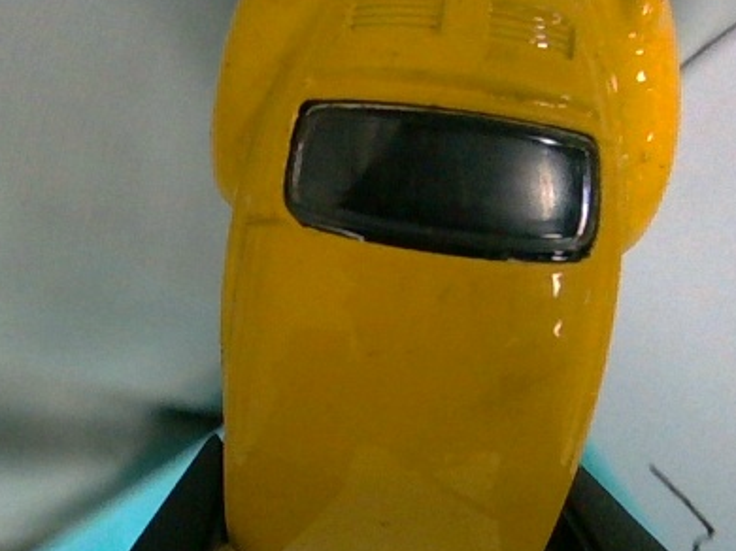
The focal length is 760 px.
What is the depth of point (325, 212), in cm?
6.7
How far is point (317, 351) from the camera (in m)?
0.069
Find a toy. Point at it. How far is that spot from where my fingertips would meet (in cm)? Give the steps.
Where the fingertips would meet: at (361, 441), depth ≈ 10.2 cm
Toy: at (444, 121), depth ≈ 6.5 cm
Ahead = object depth - fingertip depth = 6.5 - 10.2 = -3.7 cm
Right of the fingertips ≈ 0.4 cm
Down from the fingertips ≈ -3.5 cm
Straight-line distance = √(ahead² + right² + down²) = √((-3.7)² + 0.4² + (-3.5)²) = 5.1 cm
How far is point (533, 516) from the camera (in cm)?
7.2
